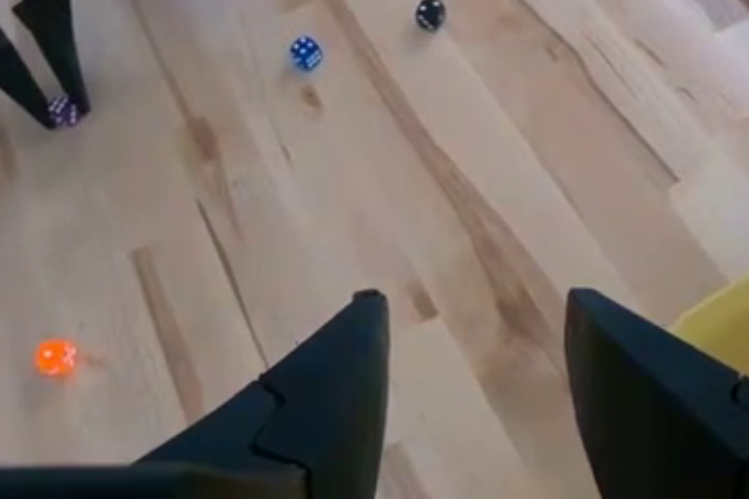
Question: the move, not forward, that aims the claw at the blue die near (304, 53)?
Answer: 8.3 centimetres left, then 0.5 centimetres up

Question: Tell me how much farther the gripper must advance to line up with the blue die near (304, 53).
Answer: about 31.2 centimetres

